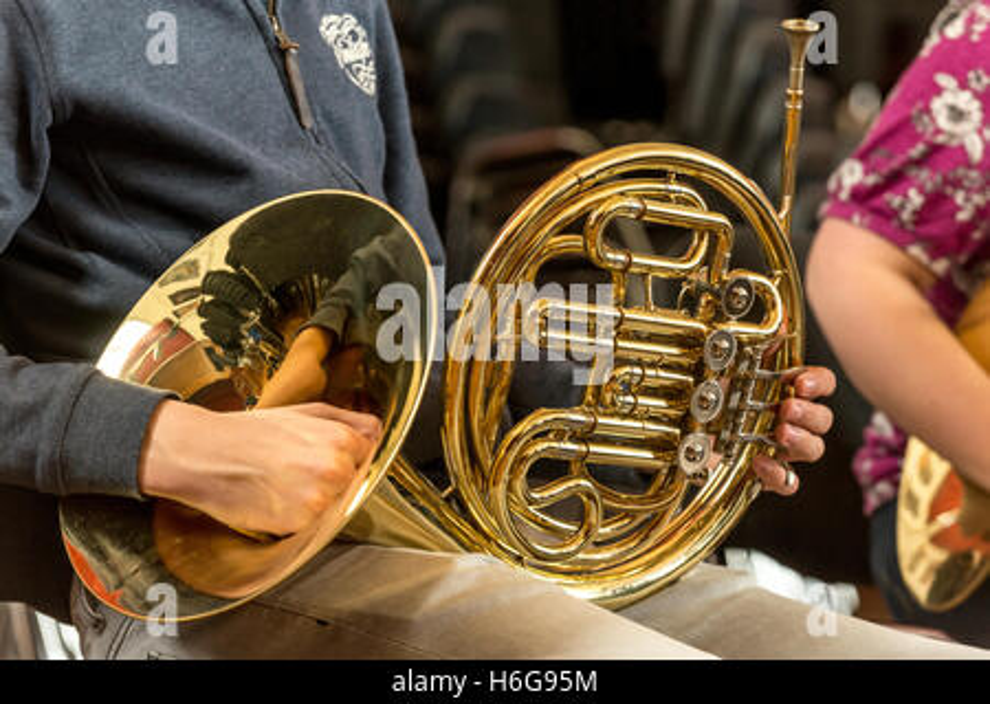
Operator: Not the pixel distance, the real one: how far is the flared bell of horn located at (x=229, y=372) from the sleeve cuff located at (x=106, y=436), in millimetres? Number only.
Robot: 99
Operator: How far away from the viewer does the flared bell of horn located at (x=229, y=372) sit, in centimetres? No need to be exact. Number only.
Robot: 130
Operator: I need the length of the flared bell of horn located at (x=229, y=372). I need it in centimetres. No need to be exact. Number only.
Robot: 32
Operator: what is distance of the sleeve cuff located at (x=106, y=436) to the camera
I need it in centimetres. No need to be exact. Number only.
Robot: 124
